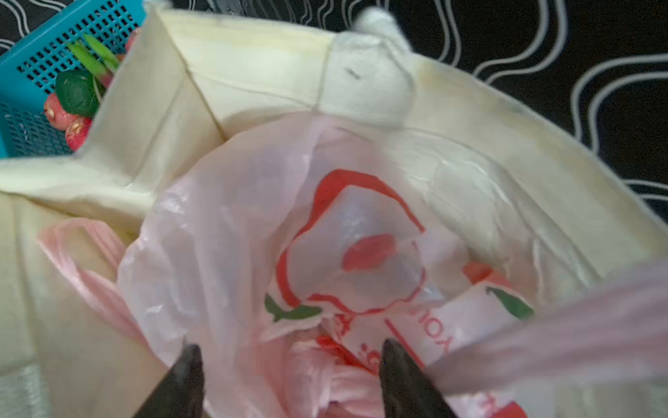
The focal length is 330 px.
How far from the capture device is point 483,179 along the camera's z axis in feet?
0.48

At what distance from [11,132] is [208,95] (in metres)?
0.39

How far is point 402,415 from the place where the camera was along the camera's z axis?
0.280 feet

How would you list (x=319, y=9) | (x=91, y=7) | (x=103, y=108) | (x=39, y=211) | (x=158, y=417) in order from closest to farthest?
(x=158, y=417), (x=103, y=108), (x=39, y=211), (x=319, y=9), (x=91, y=7)

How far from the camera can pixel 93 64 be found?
1.169 ft

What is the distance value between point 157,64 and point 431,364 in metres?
0.16

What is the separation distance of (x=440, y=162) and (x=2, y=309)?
0.608ft

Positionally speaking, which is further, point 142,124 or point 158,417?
point 142,124

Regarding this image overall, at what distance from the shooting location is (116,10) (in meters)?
0.41

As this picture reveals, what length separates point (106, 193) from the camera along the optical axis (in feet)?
0.46

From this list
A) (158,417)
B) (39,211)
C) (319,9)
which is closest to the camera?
(158,417)

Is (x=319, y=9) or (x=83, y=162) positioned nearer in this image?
(x=83, y=162)

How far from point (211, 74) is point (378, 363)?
0.14m

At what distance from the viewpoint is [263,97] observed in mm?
146

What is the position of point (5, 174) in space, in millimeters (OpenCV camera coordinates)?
(-137, -13, 118)

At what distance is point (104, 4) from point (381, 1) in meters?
0.41

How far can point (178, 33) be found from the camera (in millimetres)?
126

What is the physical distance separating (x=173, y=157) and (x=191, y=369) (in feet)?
0.33

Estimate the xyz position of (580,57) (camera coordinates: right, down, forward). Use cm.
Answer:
(9.7, -5.8, 13.9)

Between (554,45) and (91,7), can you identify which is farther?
(91,7)

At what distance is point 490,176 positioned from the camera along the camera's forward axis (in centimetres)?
14.3

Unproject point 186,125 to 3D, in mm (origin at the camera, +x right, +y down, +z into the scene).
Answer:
(-73, -39, 150)

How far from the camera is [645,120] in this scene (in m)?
0.14
